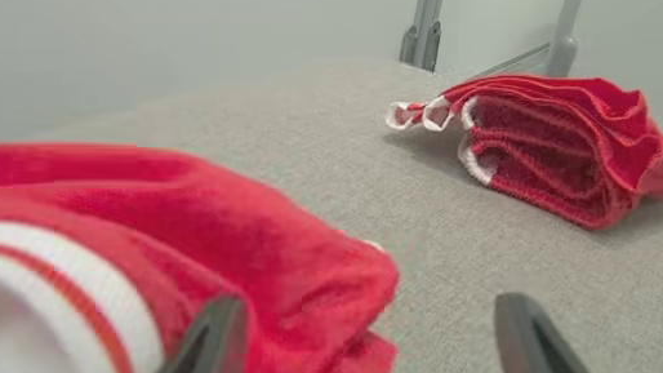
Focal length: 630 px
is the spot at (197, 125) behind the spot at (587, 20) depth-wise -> No
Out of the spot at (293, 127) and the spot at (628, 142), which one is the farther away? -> The spot at (293, 127)
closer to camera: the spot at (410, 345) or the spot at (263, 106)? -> The spot at (410, 345)
